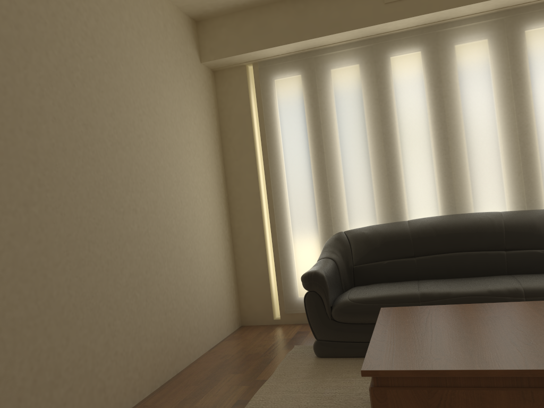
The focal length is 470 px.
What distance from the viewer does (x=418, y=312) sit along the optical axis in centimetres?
259

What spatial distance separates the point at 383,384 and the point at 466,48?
3.30 metres

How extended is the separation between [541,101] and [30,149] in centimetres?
383

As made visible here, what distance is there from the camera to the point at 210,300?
13.6 ft

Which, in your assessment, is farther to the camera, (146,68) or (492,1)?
(492,1)

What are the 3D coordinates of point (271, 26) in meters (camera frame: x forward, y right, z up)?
(4.29, -0.01, 1.62)

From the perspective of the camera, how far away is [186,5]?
4146 millimetres

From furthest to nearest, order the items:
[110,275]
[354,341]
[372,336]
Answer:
[354,341] > [110,275] > [372,336]

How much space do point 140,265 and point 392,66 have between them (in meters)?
2.79

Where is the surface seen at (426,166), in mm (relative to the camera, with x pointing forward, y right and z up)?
(4190, 1373, 333)

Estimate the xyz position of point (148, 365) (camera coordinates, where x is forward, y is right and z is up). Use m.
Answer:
(3.15, -0.83, -1.08)

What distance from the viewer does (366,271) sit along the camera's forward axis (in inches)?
154

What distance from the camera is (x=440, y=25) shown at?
4.13 metres

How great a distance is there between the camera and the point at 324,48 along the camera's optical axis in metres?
4.44

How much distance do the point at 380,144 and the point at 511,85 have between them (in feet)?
3.86

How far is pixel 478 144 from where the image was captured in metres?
4.06

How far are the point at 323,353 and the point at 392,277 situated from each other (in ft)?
2.89

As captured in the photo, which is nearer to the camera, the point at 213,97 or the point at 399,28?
the point at 399,28

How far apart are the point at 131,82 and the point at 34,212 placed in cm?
134

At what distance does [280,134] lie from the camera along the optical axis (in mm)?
4582

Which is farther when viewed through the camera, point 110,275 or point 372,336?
point 110,275

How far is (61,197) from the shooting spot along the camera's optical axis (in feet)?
8.36

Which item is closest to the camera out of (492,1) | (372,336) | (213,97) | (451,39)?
(372,336)
